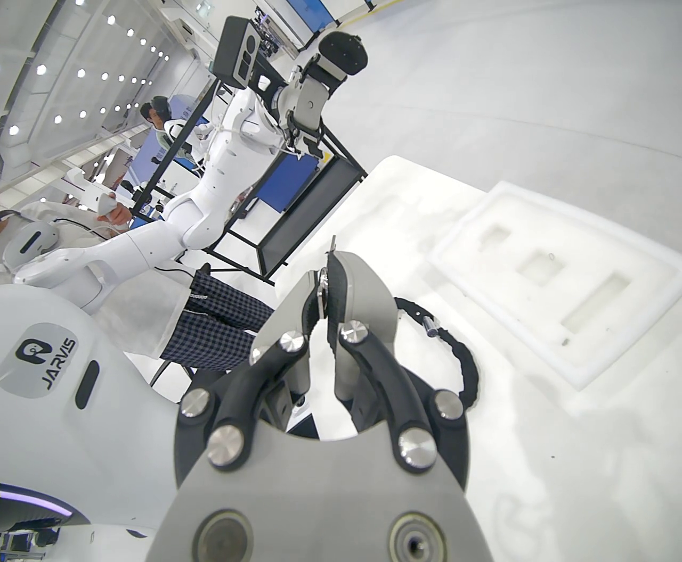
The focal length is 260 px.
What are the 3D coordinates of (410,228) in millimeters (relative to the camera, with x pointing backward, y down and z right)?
(-621, -101, 188)

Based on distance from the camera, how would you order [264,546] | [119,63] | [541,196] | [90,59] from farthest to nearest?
1. [119,63]
2. [90,59]
3. [541,196]
4. [264,546]

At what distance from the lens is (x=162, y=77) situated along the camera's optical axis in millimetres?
5463

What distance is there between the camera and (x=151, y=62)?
17.202ft

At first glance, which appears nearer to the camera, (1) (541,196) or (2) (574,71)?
(1) (541,196)

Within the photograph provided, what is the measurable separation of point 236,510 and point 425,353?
1.540 ft

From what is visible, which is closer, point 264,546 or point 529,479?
point 264,546

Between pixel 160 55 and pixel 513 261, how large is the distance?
7.960 metres

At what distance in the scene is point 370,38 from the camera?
10.877ft

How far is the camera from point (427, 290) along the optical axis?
0.518m

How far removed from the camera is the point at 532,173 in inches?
43.08

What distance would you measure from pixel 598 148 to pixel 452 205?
95.8 cm

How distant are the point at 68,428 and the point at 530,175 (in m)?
1.574

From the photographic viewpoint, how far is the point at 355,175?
124.8 cm

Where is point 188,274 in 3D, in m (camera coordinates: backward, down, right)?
(-0.930, 0.017, -0.534)

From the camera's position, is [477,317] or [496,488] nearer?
[496,488]

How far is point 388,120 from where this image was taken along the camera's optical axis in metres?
2.067

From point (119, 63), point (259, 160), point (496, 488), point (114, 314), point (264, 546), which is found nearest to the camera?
point (264, 546)

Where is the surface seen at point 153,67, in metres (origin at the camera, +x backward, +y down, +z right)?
(-5.310, -4.519, -4.010)

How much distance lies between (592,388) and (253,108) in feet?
2.115

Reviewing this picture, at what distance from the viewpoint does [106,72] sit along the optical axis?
15.234ft

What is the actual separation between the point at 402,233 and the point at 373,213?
0.139 metres

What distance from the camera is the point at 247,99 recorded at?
0.413 meters
